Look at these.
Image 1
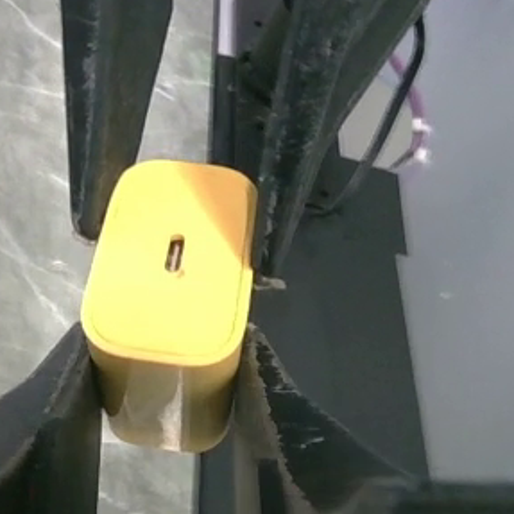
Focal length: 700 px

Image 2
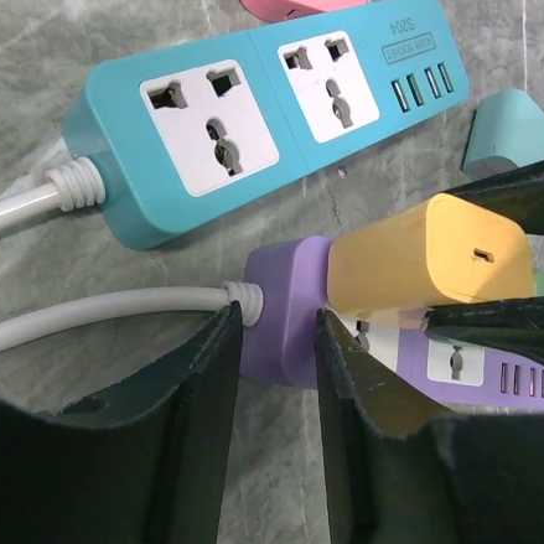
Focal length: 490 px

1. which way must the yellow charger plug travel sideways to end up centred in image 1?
right
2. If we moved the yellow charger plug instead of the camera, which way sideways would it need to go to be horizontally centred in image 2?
left
